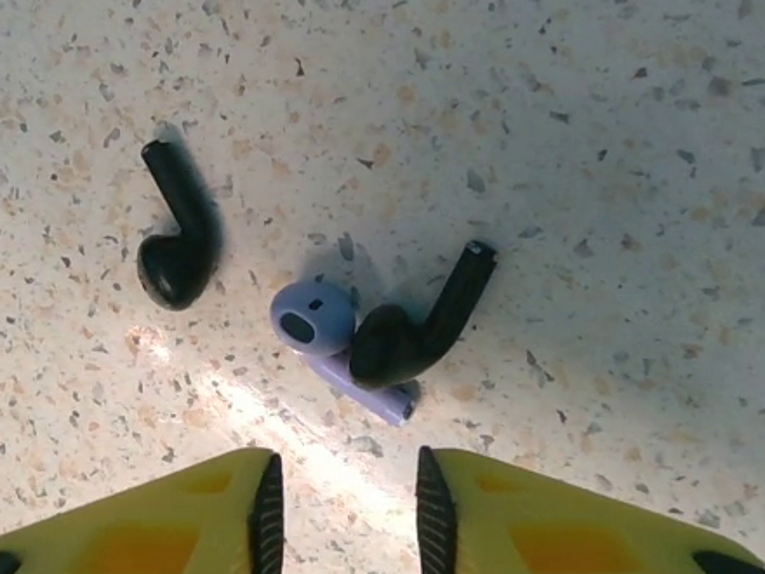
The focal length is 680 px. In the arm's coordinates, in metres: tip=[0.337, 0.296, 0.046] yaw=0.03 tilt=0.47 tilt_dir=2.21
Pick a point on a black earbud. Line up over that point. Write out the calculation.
Black earbud: at (393, 350)
Spot straight below the gripper: (400, 401)
Gap right in the picture ≈ 0.000 m
Gap up in the picture ≈ 0.011 m
Picture right, in the arm's axes = (cos(yaw), sin(yaw)) = (cos(0.03), sin(0.03)) = (1.000, 0.030)
Picture up, in the arm's axes = (-sin(yaw), cos(yaw)) = (-0.030, 1.000)
Move = gap right * picture right + gap up * picture up = 0.000 * (1.000, 0.030) + 0.011 * (-0.030, 1.000) = (0.000, 0.011) m
Goal = tip + move = (0.337, 0.296) + (0.000, 0.011) = (0.337, 0.307) m
Distance to move = sqrt(0.000^2 + 0.011^2) = 0.011 m
Lined up before the move (within 0.02 m)? 0.011 < 0.02, so yes
